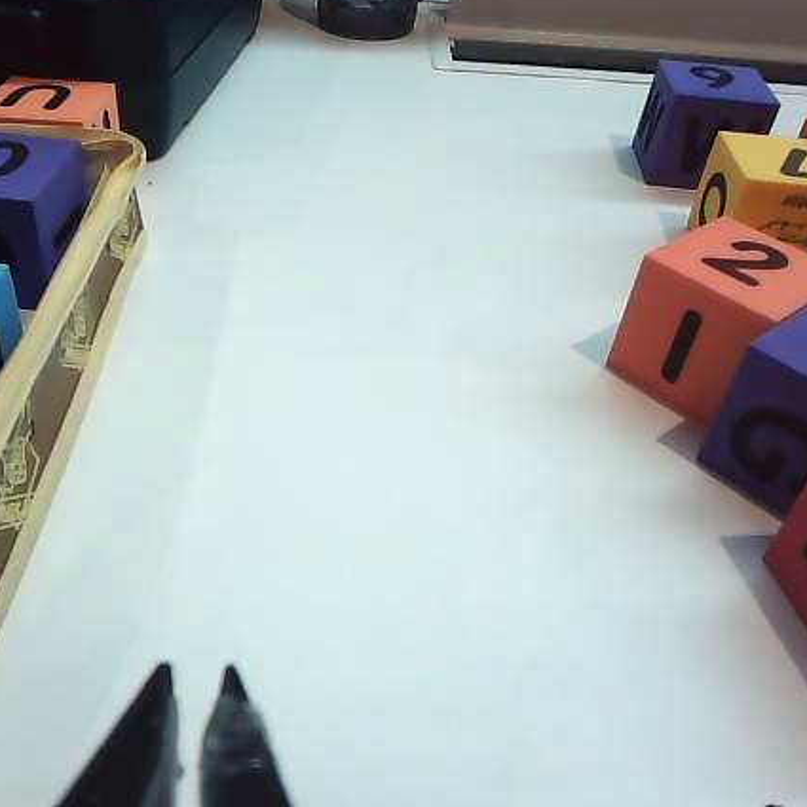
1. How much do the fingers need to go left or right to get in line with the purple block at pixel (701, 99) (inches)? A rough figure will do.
8 in to the right
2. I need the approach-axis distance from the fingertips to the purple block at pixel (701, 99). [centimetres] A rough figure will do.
37 cm
